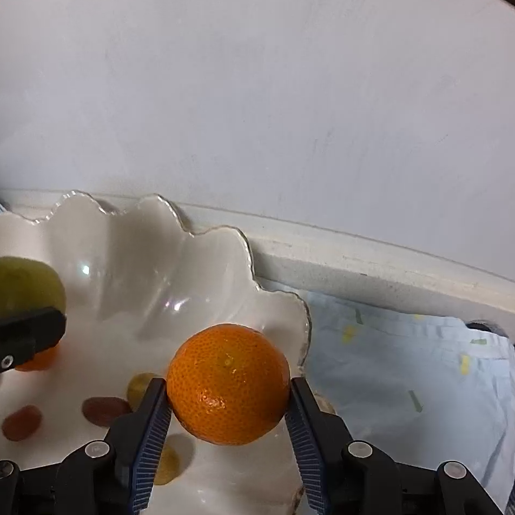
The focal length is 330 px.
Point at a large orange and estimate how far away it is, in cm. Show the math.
Pixel: (227, 378)
Edges: (166, 384), (288, 384)
Size in pixels = 288 − 166 = 122 px
Physical size ≈ 4.2 cm
Distance from the camera = focal length × physical size / size in pixels = 330 × 4.2 / 122 = 11.4 cm
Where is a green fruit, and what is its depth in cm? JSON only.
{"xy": [11, 286], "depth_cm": 12.5}
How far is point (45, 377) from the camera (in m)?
0.19
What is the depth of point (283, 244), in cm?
22.8
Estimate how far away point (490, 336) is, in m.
0.19
